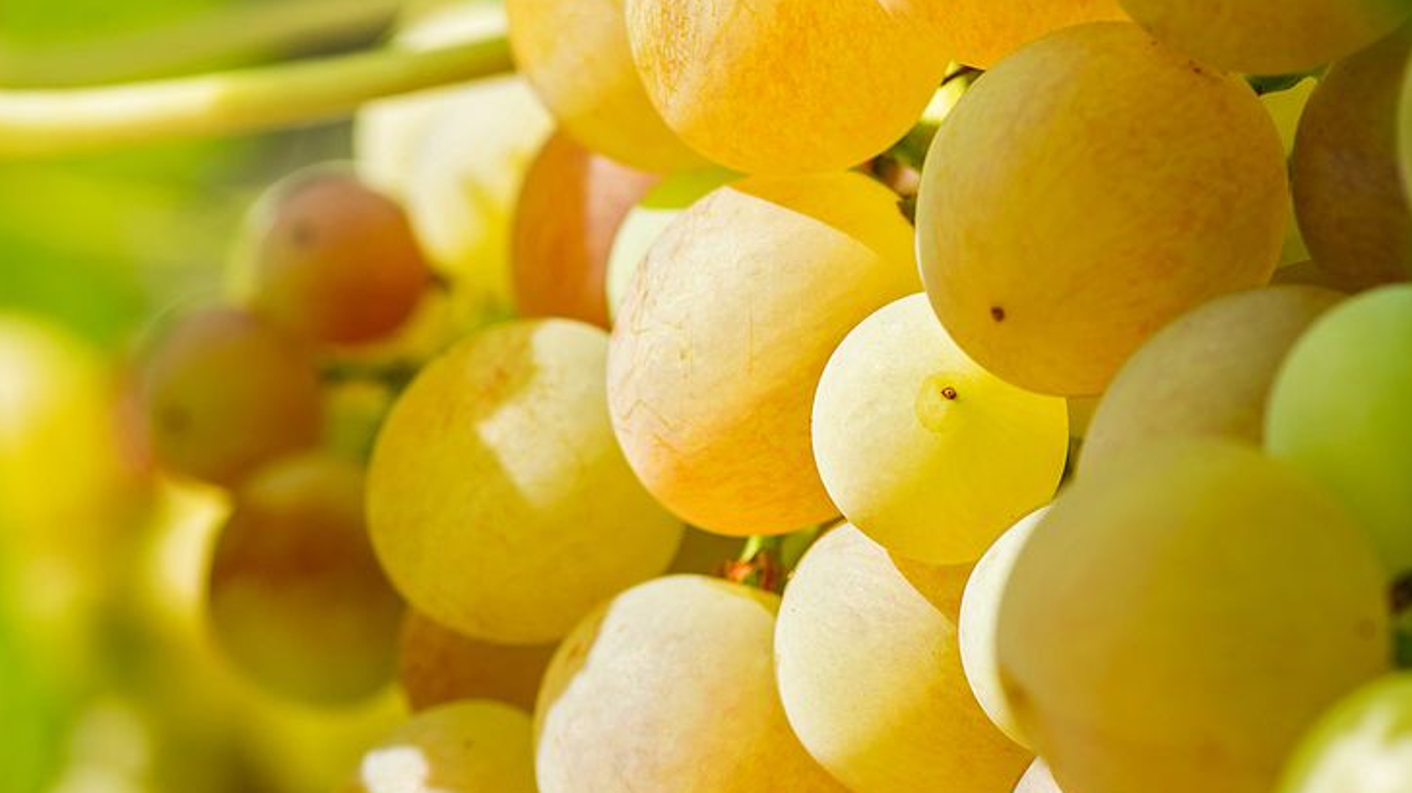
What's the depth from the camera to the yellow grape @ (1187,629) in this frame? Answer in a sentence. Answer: The depth of the yellow grape @ (1187,629) is 0.164 metres.
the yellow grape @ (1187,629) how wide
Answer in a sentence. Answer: Edge to edge, the yellow grape @ (1187,629) spans 0.018 metres.
